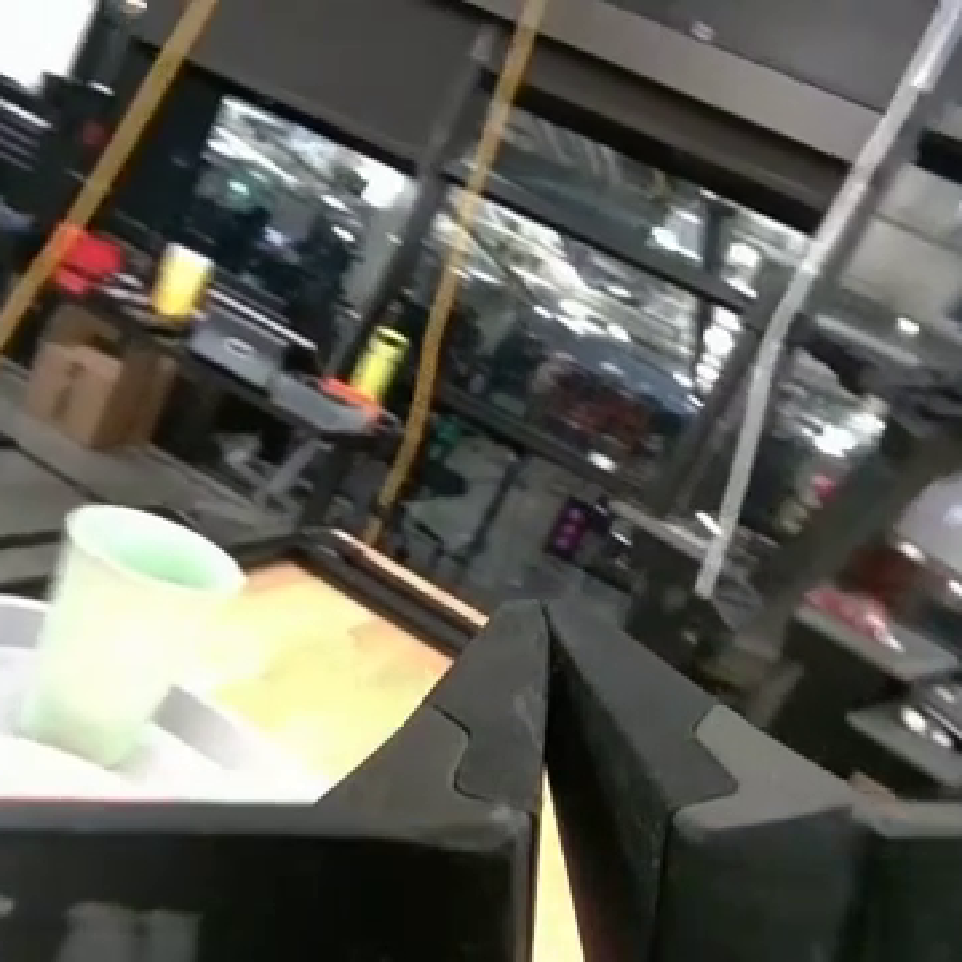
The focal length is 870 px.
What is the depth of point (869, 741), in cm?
103.6
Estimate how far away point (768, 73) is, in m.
2.723
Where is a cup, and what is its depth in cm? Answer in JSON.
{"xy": [134, 656], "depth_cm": 39.1}
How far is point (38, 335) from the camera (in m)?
3.481
